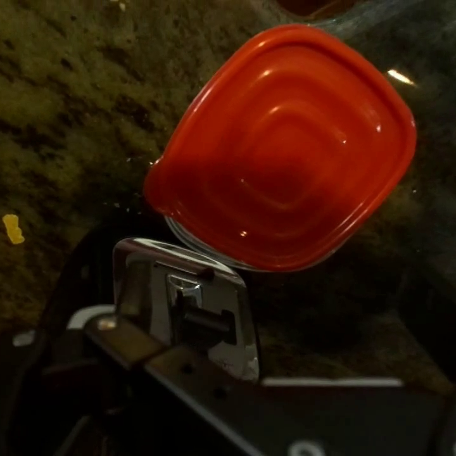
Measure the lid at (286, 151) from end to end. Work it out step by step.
True size: about 16.4 cm
Opposite edges: (206, 250), (363, 58)
Size in pixels = sqrt((363 - 206)^2 + (250 - 58)^2) = 248 px
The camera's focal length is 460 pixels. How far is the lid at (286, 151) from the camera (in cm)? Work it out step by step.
Depth = focal length * true size / size in pixels = 460 * 16.4 / 248 = 30.4 cm
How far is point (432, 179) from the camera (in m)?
0.448
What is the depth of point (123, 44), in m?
0.353
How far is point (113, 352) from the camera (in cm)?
10.4
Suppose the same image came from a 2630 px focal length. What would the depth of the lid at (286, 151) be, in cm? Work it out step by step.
Depth = focal length * true size / size in pixels = 2630 * 16.4 / 248 = 173.9 cm
